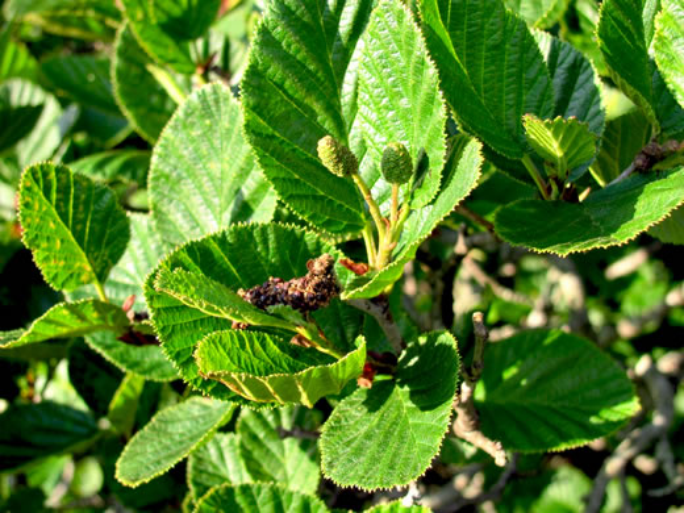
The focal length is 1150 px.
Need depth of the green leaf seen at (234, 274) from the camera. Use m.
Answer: Approximately 0.332 m
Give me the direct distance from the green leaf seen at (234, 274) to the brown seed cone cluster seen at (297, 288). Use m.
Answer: Approximately 0.029 m
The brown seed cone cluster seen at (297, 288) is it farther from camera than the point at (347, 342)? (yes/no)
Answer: No
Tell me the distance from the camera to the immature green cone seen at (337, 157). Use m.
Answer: Approximately 0.314 m
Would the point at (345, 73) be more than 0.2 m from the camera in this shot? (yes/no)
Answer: Yes
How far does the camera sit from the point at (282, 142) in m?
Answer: Approximately 0.336 m
